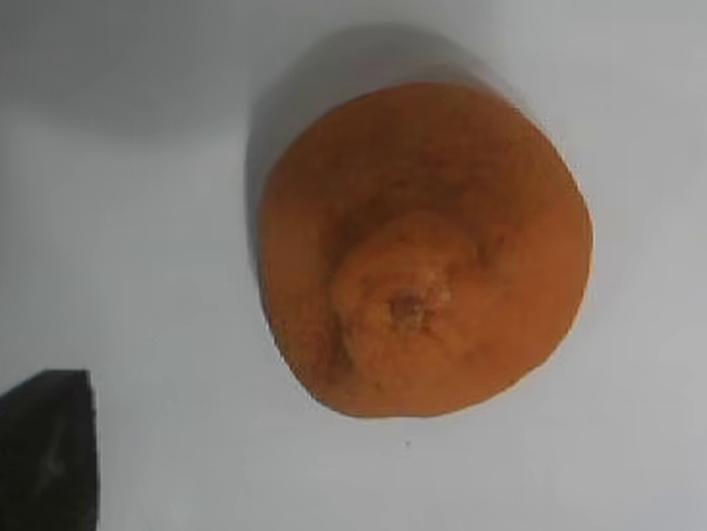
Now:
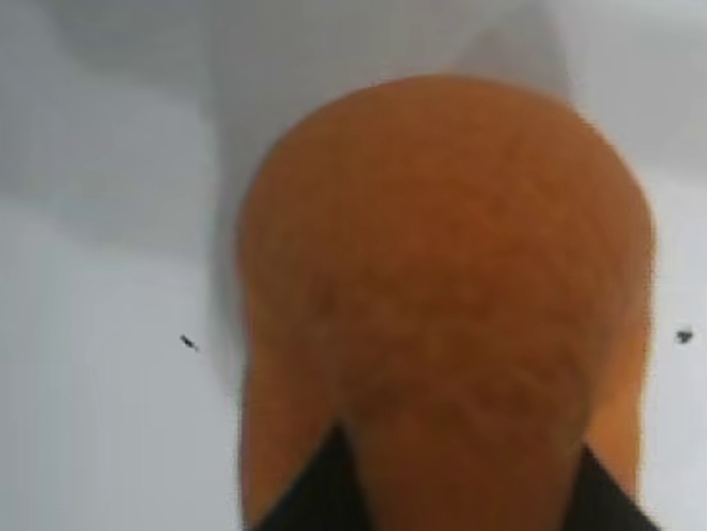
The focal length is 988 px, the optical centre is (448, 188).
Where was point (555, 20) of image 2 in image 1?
[509, 42]
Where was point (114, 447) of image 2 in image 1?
[248, 305]
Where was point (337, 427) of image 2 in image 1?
on the gripper
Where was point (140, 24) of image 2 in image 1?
[280, 48]
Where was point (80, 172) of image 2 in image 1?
[239, 133]
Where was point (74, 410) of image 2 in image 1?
[225, 281]
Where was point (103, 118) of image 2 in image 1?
[255, 102]
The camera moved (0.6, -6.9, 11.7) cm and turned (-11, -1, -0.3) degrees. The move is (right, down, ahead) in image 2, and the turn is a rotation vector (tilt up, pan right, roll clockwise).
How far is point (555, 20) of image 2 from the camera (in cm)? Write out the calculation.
Match in image 1: (509, 42)
Lens distortion: small
Without the rotation = (509, 42) rotated by (11, 1, 0.3) degrees = (531, -160)
Parallax in y = -160 - 20 = -180 px
Pixels from centre = -160 - 188 = -348 px
Depth = (focal length * move down - pixels from centre * move ahead) / parallax = (988 * (-6.9) - (-348) * 11.7) / (-180) = (-6817.2 - (-4071.6)) / (-180) = -2745.6 / (-180) = 15.3 cm
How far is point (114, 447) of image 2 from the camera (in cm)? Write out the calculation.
Match in image 1: (248, 305)
Lens distortion: small
Without the rotation = (248, 305) rotated by (11, 1, 0.3) degrees = (267, 114)
Parallax in y = 114 - 447 = -333 px
Pixels from centre = 114 - 188 = -74 px
Depth = (focal length * move down - pixels from centre * move ahead) / parallax = (988 * (-6.9) - (-74) * 11.7) / (-333) = (-6817.2 - (-865.8)) / (-333) = -5951.4 / (-333) = 17.9 cm
